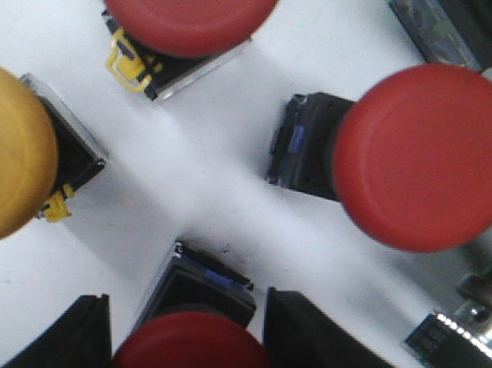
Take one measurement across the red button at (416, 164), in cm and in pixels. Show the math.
True size ≈ 3.7 cm
Opposite edges: (416, 67), (416, 250)
Size in pixels = 250 - 67 = 183 px
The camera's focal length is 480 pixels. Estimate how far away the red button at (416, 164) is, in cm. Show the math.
Distance from the camera = focal length · true size / size in pixels = 480 · 3.7 / 183 = 9.7 cm
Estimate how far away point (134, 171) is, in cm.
17.1
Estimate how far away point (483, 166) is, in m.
0.097
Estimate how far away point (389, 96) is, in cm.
9.6
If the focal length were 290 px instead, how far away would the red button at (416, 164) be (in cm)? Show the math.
Distance from the camera = focal length · true size / size in pixels = 290 · 3.7 / 183 = 5.9 cm
